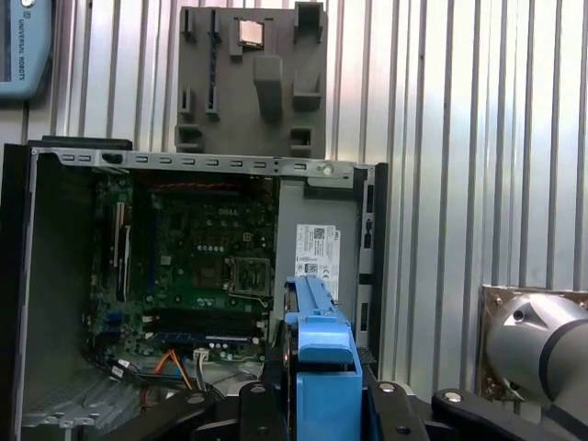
Please tell me whether the surface at (x=574, y=133) or the surface at (x=385, y=199) is farther from the camera.
=> The surface at (x=574, y=133).
Please tell me the depth of the surface at (x=224, y=31) as seen from the camera. Measure in millimetres.
=> 506 millimeters.
what is distance between the surface at (x=104, y=62) and the surface at (x=35, y=70)
Measure in millimetres.
=> 86 millimeters.
Estimate depth: the surface at (x=217, y=36). Measure in millimetres.
=> 497 millimeters.
how far away is the surface at (x=385, y=199) from the surface at (x=574, y=133)
Measure in millimetres.
=> 385 millimeters.
distance camera the surface at (x=35, y=70)
Measure in millimetres.
=> 478 millimeters.
Depth of the surface at (x=399, y=179) from the viewer in millimetres?
=> 517 millimeters.
